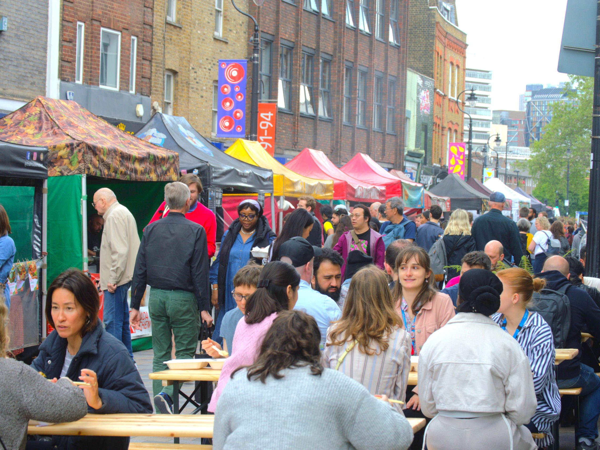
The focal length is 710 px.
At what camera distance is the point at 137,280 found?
22.7 feet

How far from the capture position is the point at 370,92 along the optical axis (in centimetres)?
3283

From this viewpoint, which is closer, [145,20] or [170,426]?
[170,426]

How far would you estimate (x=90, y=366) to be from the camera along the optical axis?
12.3 feet

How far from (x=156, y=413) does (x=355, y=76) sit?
27.6 m

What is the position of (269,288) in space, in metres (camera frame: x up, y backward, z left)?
(-0.35, -3.98, 0.17)

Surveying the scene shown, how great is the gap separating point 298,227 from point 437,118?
39.2m

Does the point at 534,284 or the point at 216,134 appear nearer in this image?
the point at 534,284

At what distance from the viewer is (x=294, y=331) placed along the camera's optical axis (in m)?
2.63

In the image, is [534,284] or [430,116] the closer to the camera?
[534,284]

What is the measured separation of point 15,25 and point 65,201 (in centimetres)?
740

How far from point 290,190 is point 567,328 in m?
9.82

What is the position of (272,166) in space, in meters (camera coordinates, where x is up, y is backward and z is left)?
(1.28, -15.45, 0.61)

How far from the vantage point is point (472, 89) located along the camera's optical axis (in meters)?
39.2

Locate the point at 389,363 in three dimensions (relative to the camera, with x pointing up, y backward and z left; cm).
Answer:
(-81, -414, -52)

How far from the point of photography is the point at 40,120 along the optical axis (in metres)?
9.51

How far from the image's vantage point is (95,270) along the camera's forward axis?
10119mm

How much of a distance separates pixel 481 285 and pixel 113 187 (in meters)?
9.28

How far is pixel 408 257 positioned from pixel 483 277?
1.41 m

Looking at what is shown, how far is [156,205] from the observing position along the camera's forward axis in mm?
12250

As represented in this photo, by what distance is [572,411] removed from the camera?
6.89m

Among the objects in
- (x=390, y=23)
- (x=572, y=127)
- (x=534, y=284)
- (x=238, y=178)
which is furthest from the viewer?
(x=572, y=127)

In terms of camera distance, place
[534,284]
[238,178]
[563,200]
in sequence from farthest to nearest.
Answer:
[563,200], [238,178], [534,284]
